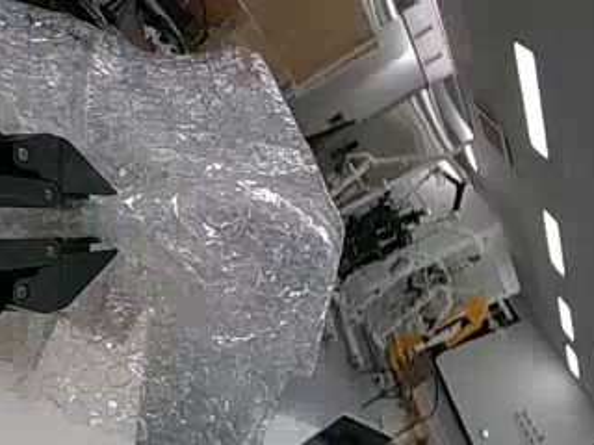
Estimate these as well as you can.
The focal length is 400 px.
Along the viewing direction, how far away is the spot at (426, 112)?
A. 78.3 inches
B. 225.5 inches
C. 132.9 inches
B. 225.5 inches
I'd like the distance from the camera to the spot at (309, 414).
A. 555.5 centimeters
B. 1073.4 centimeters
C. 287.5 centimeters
C. 287.5 centimeters
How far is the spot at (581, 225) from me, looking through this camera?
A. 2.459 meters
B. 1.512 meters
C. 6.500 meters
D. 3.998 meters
D. 3.998 meters
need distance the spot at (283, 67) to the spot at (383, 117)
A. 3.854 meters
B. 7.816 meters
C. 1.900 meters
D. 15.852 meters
A. 3.854 meters
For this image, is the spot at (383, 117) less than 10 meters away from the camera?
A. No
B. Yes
B. Yes
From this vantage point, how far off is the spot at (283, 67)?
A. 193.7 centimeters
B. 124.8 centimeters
A. 193.7 centimeters
